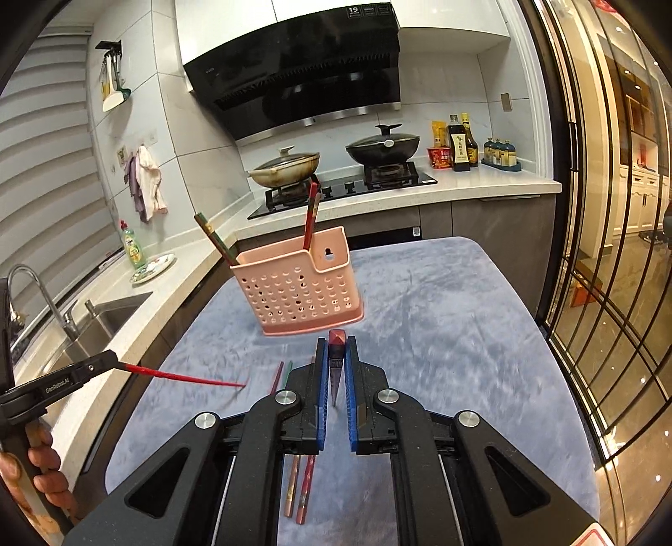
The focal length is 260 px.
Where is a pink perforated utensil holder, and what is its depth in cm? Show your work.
Position in the image: (297, 290)
Edges: (285, 240), (308, 331)
Span in the image = √((308 − 285)² + (331 − 240)²) = 94 px
Physical span ≈ 15.8 cm
Depth = focal length × physical span / span in the image = 260 × 15.8 / 94 = 43.7 cm
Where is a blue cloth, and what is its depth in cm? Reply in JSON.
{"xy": [449, 330], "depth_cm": 35.5}
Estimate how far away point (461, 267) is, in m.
0.48
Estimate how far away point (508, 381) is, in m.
0.25
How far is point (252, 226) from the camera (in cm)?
89.7
